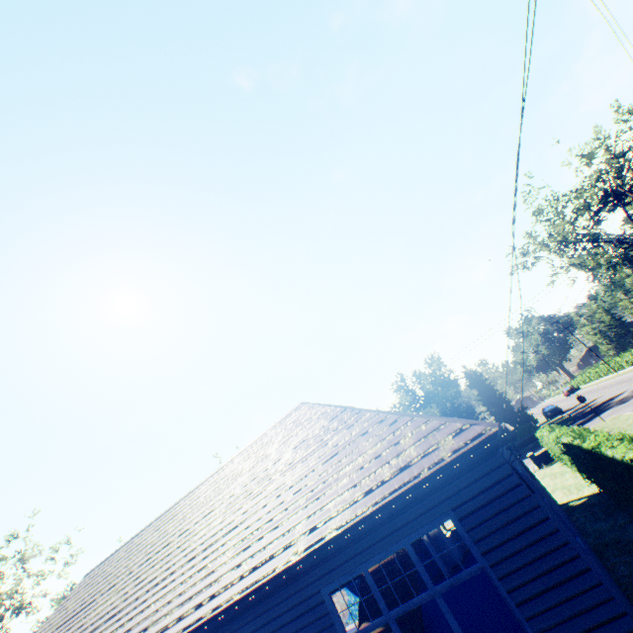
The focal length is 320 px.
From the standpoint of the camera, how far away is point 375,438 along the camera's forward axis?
282 inches

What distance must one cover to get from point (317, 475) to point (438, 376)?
113 feet

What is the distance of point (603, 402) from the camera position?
97.5ft

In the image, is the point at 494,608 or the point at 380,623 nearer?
the point at 380,623

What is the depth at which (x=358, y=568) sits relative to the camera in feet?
18.4

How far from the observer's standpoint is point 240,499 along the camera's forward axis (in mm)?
9750

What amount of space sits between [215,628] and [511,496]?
6.16m

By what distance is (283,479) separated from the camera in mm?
8812

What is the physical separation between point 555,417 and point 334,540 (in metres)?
48.8

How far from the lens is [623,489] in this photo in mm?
7727

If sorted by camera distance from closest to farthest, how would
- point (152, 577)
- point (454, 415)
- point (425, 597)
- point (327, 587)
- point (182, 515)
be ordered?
point (425, 597)
point (327, 587)
point (152, 577)
point (182, 515)
point (454, 415)

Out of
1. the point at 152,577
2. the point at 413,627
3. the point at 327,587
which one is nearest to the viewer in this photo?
the point at 327,587

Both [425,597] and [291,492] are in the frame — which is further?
[291,492]

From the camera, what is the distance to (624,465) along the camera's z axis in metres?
6.18

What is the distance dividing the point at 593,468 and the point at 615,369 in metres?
55.9

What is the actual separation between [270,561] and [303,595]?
886 millimetres

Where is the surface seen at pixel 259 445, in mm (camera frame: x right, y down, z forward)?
(-2229, 5059, 12406)

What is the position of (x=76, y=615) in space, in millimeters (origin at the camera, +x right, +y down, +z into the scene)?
(-9289, 11587, 12258)

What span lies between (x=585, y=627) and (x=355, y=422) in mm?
5051

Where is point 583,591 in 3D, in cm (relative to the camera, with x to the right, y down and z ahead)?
(358, 370, 425)

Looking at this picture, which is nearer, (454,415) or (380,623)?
(380,623)

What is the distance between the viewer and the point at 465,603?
962 centimetres

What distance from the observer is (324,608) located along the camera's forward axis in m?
5.71
